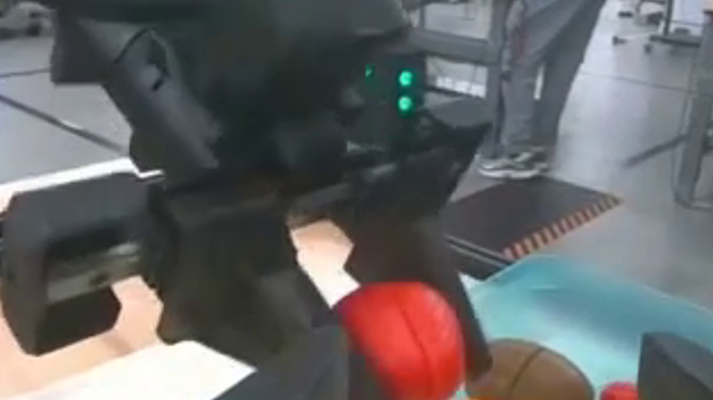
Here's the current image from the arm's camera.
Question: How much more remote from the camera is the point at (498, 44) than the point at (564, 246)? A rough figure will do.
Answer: The point at (498, 44) is 0.6 metres farther back.

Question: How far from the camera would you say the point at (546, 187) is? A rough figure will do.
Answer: Depth: 3.2 metres.

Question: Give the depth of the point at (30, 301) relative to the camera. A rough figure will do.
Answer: Close to 0.2 metres.

